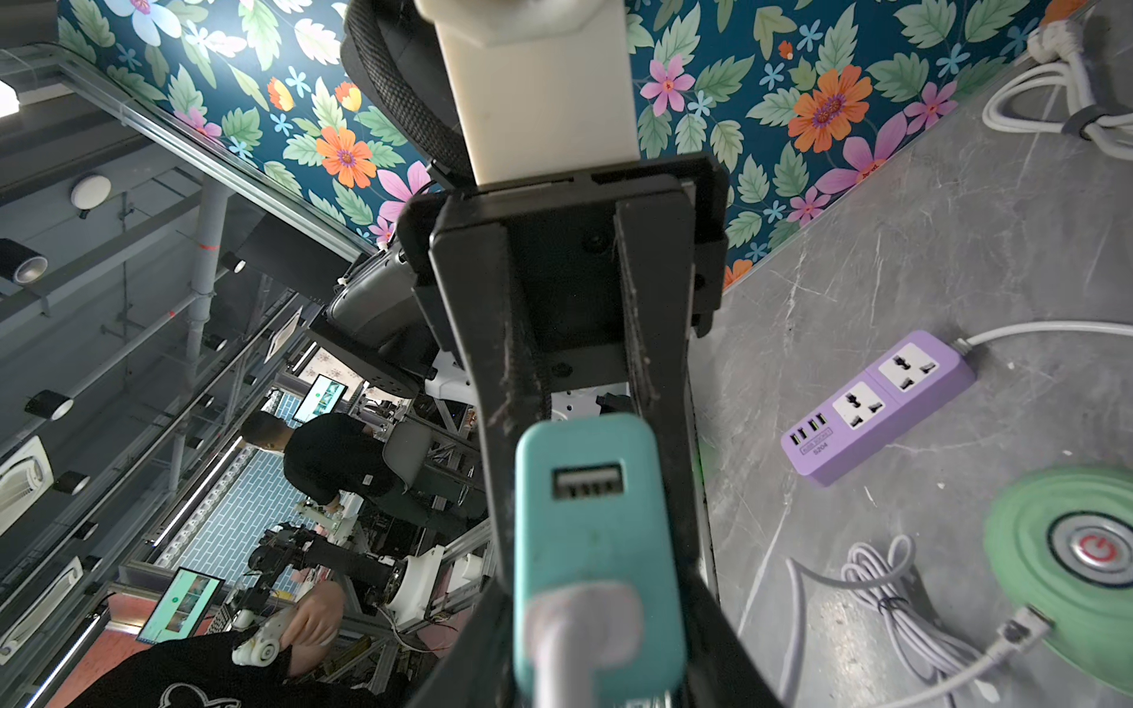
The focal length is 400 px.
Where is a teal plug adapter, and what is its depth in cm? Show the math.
Location: (564, 473)
Opposite edges: (515, 569), (672, 553)
Apparent span = √((672 - 515)² + (569 - 553)²) = 158 px
Real span ≈ 2.6 cm
Depth = focal length · real span / apparent span = 400 · 2.6 / 158 = 6.6 cm
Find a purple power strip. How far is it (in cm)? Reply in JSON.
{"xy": [922, 374], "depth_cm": 33.6}
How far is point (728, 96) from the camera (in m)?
0.542
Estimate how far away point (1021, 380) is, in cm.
30.5
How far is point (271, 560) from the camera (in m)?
0.896
